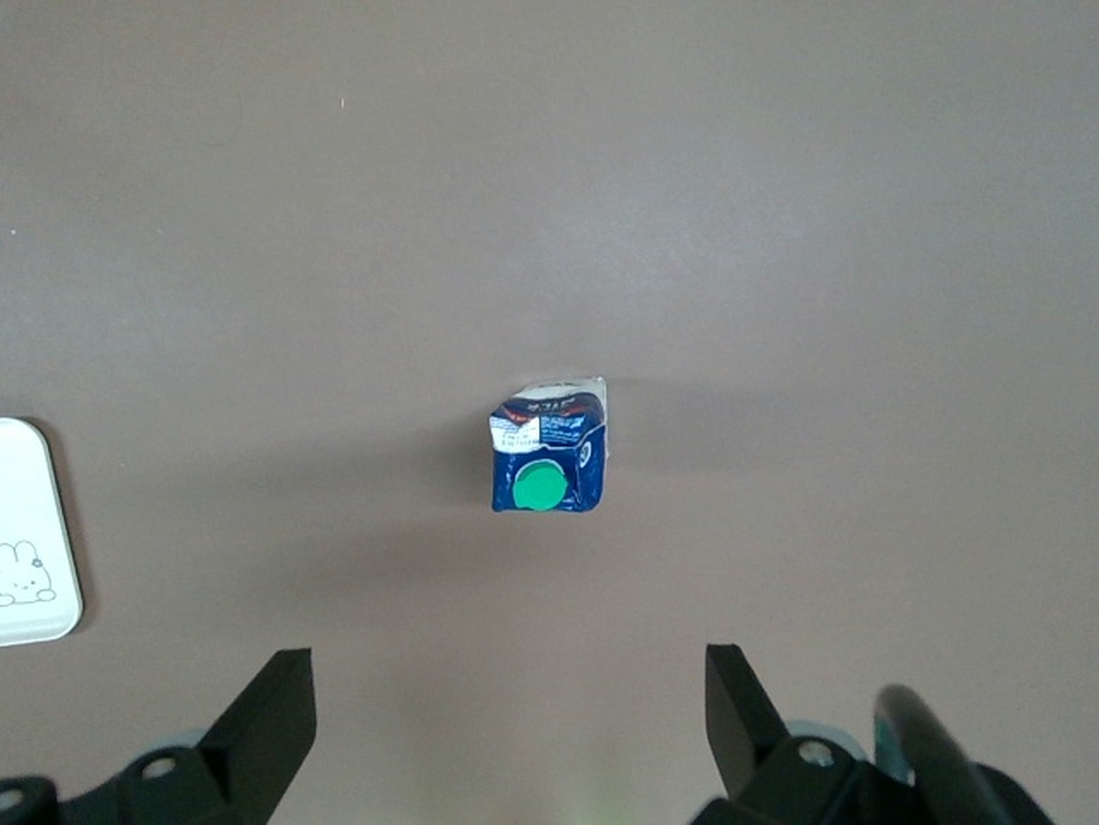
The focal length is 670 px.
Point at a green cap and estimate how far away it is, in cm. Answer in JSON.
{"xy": [540, 485], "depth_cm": 42.5}
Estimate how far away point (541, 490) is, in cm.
42.6
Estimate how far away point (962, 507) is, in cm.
63.2
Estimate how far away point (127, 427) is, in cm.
63.1
